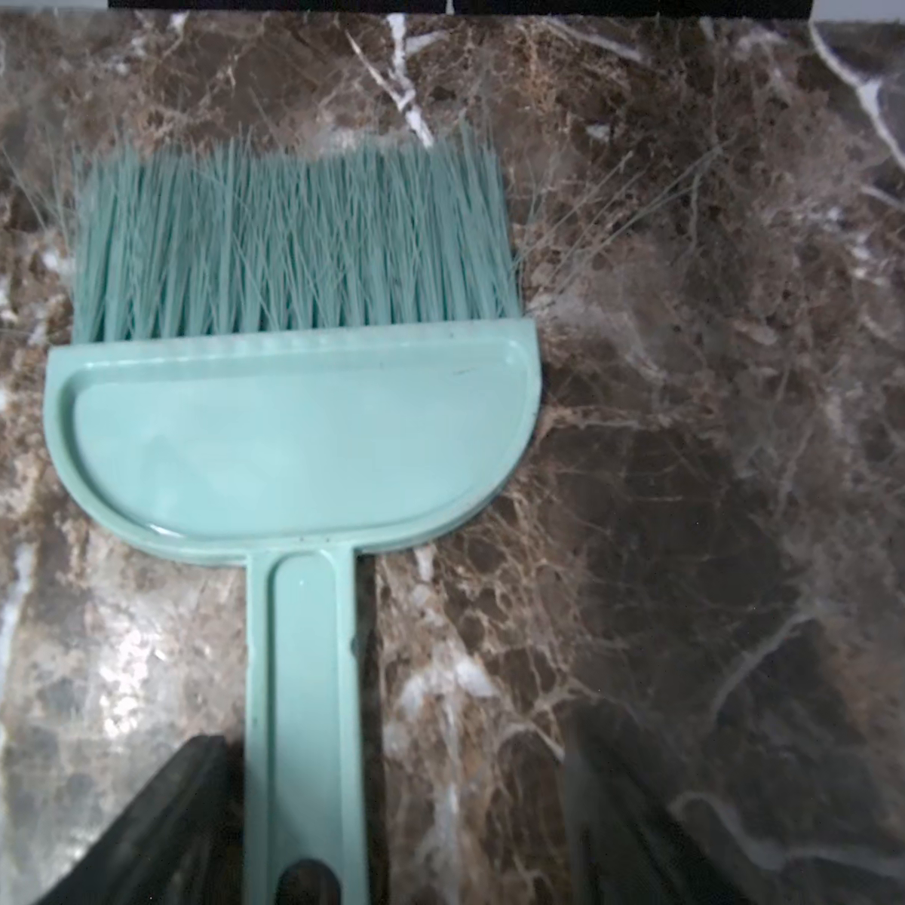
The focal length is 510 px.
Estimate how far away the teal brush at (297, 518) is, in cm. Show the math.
True size ≈ 17.7 cm
Edges: (280, 154), (314, 859)
Size in the image = √((314 - 280)² + (859 - 154)²) = 706 px
Distance = focal length · true size / size in the image = 510 · 17.7 / 706 = 12.8 cm
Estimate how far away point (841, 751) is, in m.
0.101
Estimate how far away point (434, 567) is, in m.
0.114
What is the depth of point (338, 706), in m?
0.099
